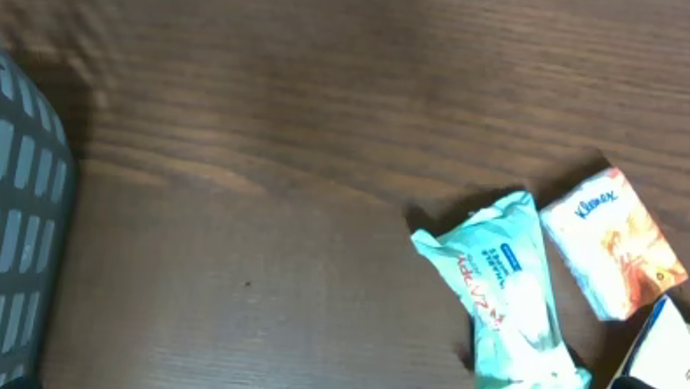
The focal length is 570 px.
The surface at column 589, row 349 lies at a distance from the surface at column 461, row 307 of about 80mm.
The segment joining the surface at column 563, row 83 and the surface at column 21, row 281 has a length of 326mm.
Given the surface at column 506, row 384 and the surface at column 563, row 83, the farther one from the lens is the surface at column 563, row 83.
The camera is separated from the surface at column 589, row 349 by 340mm.
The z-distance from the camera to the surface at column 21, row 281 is 253mm.
